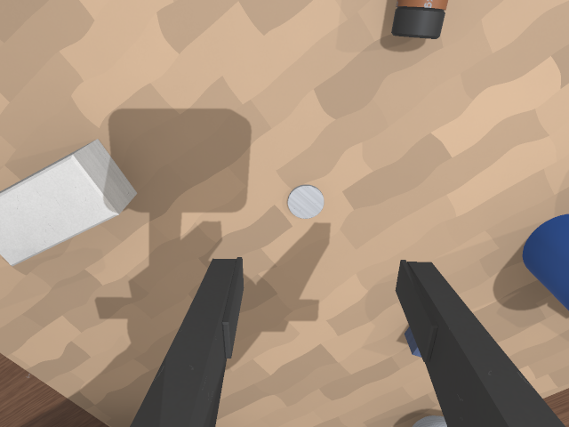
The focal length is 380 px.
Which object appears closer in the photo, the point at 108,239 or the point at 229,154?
the point at 229,154

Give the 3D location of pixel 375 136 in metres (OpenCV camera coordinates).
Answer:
(0.042, -0.036, 0.177)

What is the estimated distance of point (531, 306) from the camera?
0.222 meters

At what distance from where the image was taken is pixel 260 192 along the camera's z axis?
0.190 metres

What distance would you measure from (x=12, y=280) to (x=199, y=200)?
0.394 ft

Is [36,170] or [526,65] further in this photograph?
[36,170]

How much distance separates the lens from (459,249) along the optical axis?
0.672 ft

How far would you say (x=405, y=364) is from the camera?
0.798ft

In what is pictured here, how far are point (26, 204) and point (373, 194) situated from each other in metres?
0.158

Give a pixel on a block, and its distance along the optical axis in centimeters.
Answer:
(61, 202), 16.4 centimeters

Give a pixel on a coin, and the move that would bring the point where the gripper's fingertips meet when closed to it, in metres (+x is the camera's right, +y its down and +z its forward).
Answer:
[306, 201], offset (0.000, -0.024, 0.075)

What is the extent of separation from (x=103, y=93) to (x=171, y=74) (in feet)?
0.105

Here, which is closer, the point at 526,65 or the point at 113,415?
the point at 526,65

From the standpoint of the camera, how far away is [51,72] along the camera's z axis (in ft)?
0.540

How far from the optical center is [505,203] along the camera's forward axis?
192 mm

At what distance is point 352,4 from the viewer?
0.153 metres

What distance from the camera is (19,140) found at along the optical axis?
0.584 ft

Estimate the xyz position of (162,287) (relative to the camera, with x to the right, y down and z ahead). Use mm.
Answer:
(-69, 42, 216)

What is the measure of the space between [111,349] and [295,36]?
20.9 centimetres
